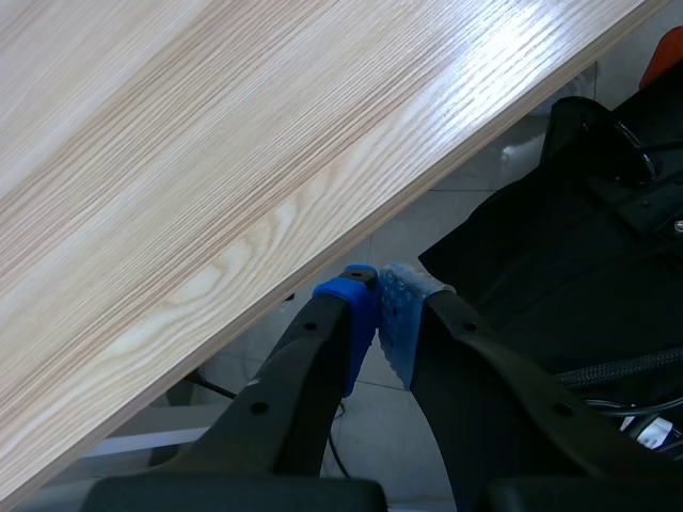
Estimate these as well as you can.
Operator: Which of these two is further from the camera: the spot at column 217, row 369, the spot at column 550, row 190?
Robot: the spot at column 217, row 369
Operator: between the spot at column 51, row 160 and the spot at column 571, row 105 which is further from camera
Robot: the spot at column 571, row 105
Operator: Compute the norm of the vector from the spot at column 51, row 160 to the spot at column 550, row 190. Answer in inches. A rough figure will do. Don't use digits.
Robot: sixteen inches
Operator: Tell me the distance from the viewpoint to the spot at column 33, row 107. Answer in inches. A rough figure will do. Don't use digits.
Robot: thirteen inches
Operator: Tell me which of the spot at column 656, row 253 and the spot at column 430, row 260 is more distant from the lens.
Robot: the spot at column 430, row 260
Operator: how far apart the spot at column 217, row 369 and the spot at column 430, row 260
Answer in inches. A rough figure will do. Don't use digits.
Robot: thirty-five inches
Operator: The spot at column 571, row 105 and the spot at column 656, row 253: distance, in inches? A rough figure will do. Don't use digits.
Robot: six inches
